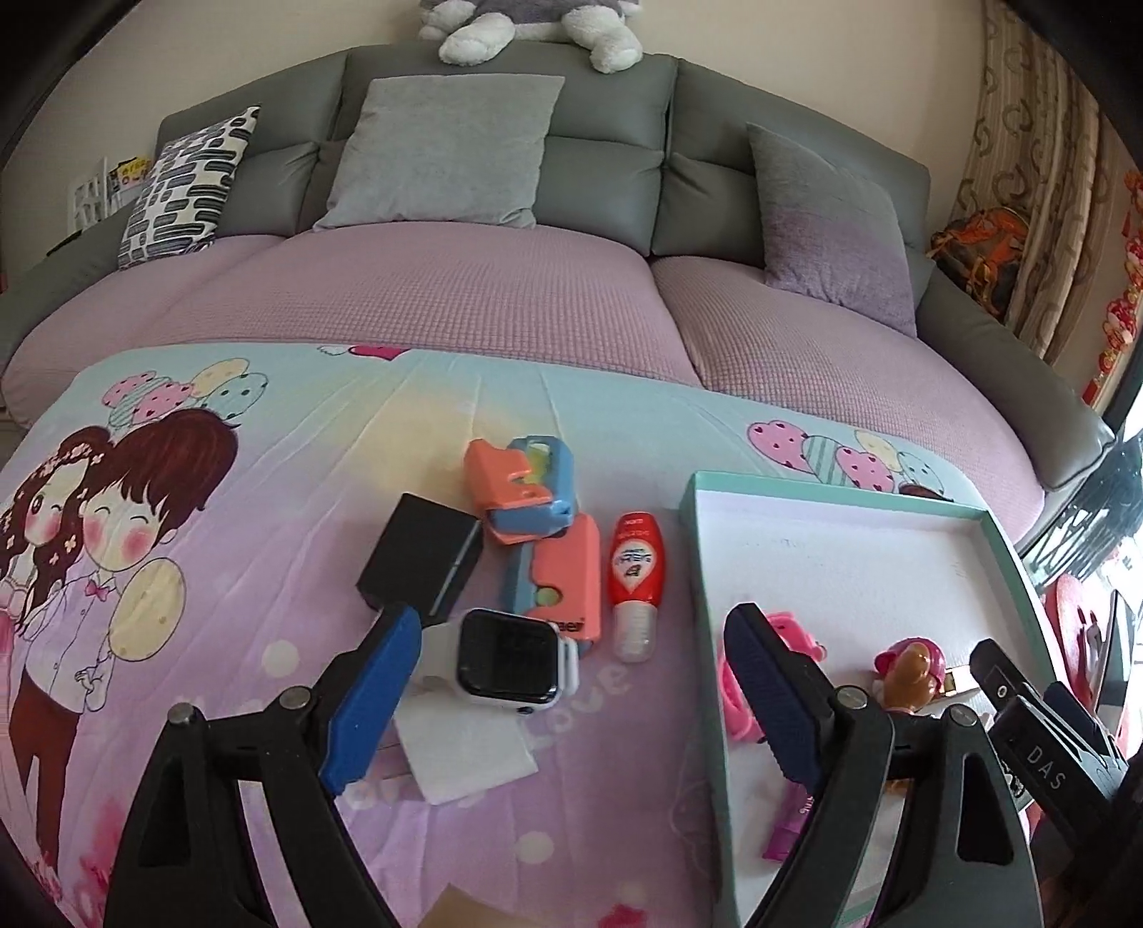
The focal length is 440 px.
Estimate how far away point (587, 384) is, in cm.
32.6
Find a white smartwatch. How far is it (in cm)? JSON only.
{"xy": [498, 659], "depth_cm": 13.7}
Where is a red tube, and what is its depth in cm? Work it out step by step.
Position in the image: (636, 559)
Edges: (608, 585), (662, 589)
Span in pixels = √((662 − 608)² + (589 − 585)²) = 54 px
Real span ≈ 2.5 cm
Distance from the camera = focal length × real span / span in pixels = 440 × 2.5 / 54 = 20.4 cm
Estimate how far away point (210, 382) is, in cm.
26.7
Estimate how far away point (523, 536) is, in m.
0.200
